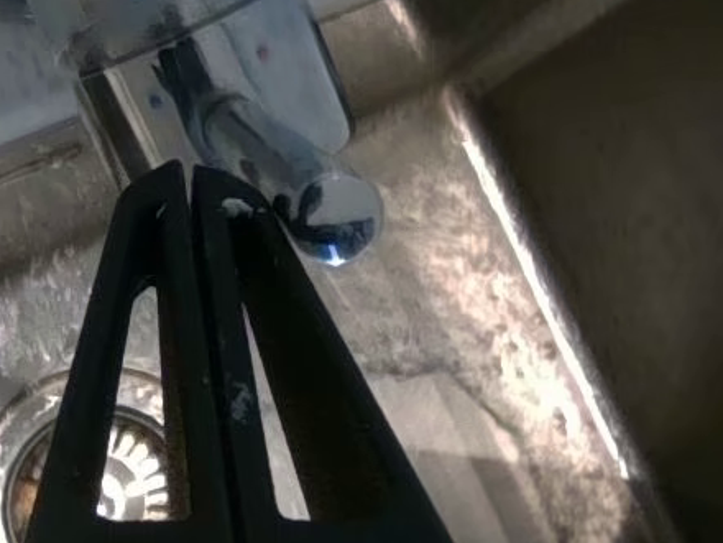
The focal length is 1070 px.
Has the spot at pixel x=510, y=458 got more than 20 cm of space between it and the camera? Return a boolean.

True

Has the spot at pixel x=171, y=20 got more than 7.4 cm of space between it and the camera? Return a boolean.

True

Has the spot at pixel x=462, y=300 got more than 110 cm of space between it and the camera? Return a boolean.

False

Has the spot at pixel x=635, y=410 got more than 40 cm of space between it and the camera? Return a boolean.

True

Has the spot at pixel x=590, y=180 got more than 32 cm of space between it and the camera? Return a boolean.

True

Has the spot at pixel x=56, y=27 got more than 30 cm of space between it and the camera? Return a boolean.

False

